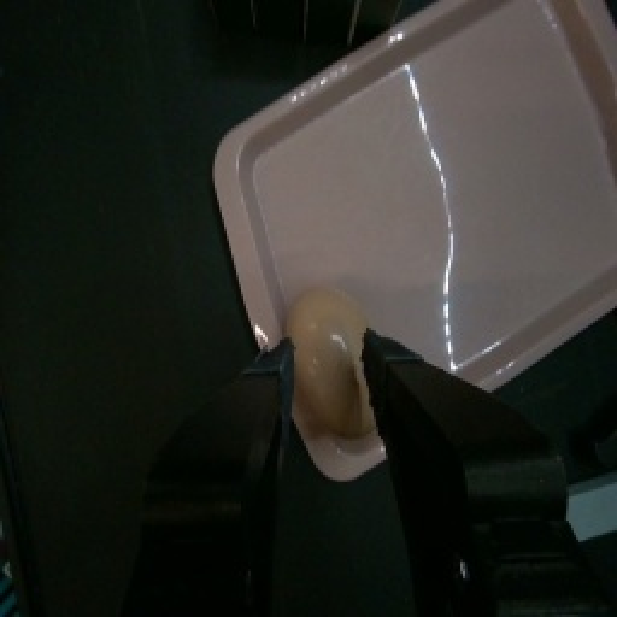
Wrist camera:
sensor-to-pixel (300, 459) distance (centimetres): 17.6
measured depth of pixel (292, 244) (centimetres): 17.5
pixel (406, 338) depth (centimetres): 17.5
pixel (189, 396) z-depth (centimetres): 17.6
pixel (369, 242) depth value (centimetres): 17.6
